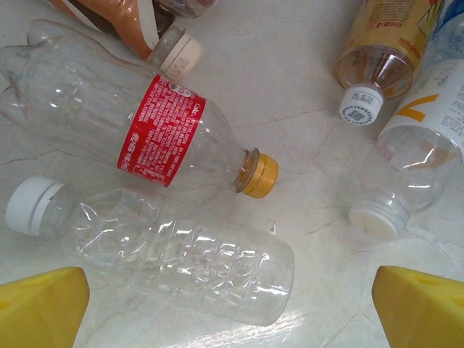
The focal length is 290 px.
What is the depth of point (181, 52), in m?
0.189
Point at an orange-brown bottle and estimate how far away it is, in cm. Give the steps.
Position in the image: (380, 58)
Edges: (347, 41), (416, 69)
Size in pixels = √((416 - 347)² + (69 - 41)²) = 74 px
Actual size ≈ 5.9 cm
Depth = focal length · actual size / size in pixels = 290 · 5.9 / 74 = 23.1 cm
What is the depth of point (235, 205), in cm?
21.8
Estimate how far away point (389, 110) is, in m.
0.294
